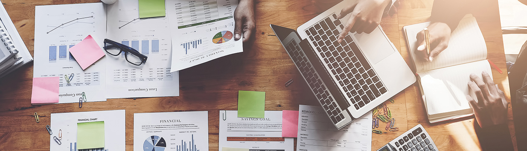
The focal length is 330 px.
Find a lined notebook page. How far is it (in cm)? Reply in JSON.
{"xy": [457, 48], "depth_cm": 93.0}
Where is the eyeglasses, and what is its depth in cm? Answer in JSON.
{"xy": [127, 51], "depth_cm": 95.7}
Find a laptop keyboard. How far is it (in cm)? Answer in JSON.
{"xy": [346, 63], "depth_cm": 92.1}
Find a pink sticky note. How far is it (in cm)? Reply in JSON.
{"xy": [86, 52], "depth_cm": 96.3}
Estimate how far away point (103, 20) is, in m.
0.974
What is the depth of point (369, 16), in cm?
91.2
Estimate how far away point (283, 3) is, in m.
0.973
